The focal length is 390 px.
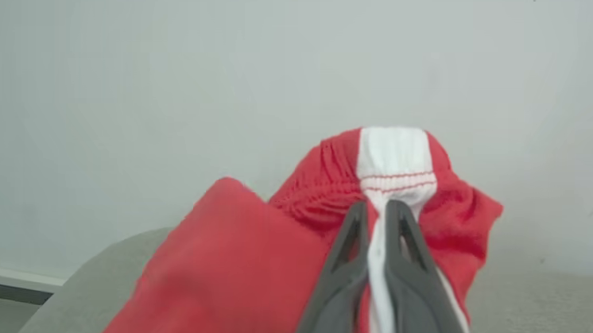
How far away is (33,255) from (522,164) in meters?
0.672

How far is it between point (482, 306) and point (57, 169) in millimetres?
506

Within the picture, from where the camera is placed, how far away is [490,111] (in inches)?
15.88

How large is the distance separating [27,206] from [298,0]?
0.445 metres

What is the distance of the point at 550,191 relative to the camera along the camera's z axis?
43.7 cm

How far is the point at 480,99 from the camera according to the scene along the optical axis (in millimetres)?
398

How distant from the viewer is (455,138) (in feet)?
1.393

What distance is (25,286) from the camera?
663 mm

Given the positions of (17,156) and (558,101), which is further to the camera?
(17,156)

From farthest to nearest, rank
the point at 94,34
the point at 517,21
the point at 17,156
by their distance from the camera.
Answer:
the point at 17,156
the point at 94,34
the point at 517,21

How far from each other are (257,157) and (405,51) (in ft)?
0.679

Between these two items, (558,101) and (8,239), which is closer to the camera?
(558,101)

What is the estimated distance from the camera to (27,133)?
510 millimetres

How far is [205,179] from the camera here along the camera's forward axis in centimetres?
50.2

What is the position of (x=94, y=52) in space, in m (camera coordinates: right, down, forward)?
(-0.206, -0.119, 0.447)

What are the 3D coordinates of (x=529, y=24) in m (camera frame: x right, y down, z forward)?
(0.230, -0.143, 0.356)

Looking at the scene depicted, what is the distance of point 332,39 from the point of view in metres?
0.397

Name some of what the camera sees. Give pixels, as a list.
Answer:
- garment [220,282]
